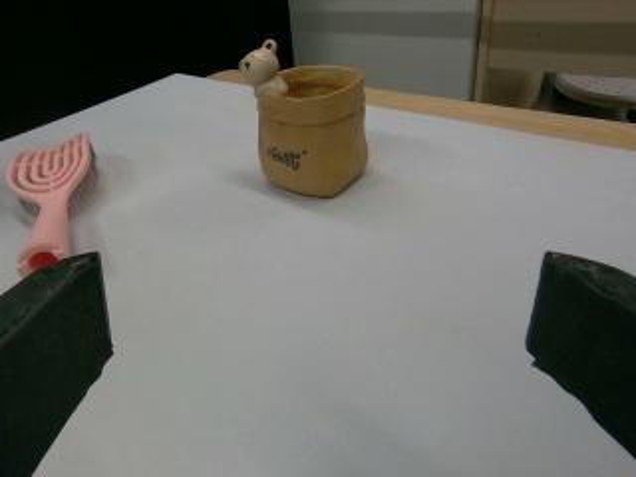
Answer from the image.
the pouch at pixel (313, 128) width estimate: 77 mm
